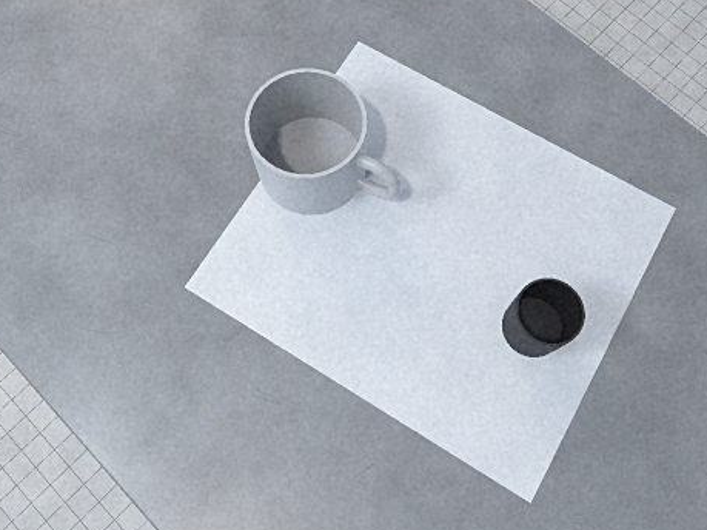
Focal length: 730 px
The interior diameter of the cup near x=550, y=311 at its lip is 44 mm.
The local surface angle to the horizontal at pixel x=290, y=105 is 90 degrees.
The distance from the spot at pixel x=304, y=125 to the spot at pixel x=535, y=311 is 239 mm.
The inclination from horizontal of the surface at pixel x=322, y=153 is 0 degrees.
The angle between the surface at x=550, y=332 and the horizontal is 1 degree.
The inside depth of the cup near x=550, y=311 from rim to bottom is 50 mm.
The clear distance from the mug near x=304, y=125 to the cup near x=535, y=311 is 113 mm.
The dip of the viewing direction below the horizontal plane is 74 degrees.
